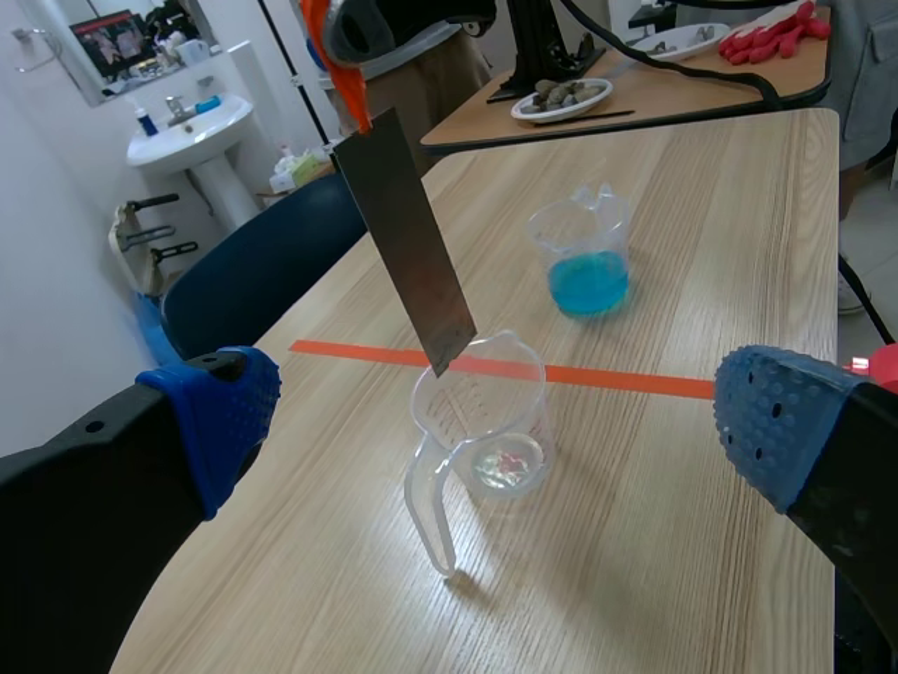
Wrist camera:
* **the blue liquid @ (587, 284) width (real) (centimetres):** 7
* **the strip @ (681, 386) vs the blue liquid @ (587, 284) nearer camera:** strip
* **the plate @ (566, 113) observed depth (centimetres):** 92
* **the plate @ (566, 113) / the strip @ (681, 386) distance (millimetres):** 654
